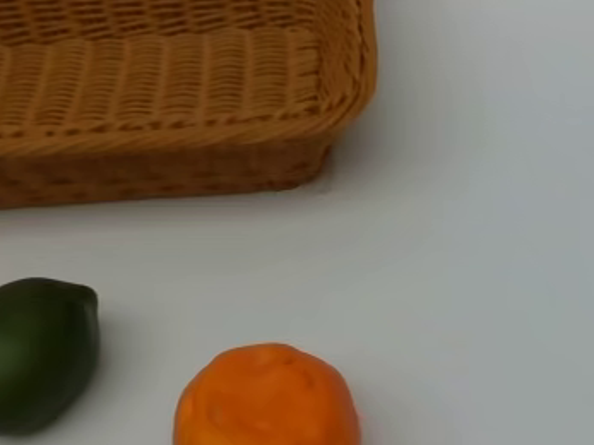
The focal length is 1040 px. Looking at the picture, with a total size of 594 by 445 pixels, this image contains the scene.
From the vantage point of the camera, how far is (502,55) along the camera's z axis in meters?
0.64

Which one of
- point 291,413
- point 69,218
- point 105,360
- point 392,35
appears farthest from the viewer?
point 392,35

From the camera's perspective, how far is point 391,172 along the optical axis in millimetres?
569

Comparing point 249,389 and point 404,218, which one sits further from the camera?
point 404,218

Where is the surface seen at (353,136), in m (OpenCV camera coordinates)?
(0.032, -0.049, 0.594)

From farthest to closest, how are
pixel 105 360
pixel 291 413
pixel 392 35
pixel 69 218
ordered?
pixel 392 35
pixel 69 218
pixel 105 360
pixel 291 413

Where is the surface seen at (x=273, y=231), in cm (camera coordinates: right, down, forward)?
(-1.2, 0.5, 54.4)

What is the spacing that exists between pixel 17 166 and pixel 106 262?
0.209ft

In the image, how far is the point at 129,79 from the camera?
26.18 inches

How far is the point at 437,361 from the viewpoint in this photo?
469mm

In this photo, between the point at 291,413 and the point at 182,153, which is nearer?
the point at 291,413

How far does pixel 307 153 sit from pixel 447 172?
0.08 m

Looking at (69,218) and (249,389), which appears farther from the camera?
(69,218)

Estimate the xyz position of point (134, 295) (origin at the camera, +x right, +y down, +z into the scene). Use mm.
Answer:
(-80, 36, 521)

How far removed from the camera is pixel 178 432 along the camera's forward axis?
1.308 feet

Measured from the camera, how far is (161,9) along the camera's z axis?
2.249 ft

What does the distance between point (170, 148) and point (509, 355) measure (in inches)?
7.32

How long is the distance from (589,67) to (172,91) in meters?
0.25

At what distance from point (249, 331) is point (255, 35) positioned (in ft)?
0.85

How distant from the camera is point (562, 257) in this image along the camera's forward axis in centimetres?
50.9

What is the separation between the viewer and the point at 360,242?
0.53m

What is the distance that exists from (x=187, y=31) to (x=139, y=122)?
0.20 m

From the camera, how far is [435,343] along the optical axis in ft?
1.57
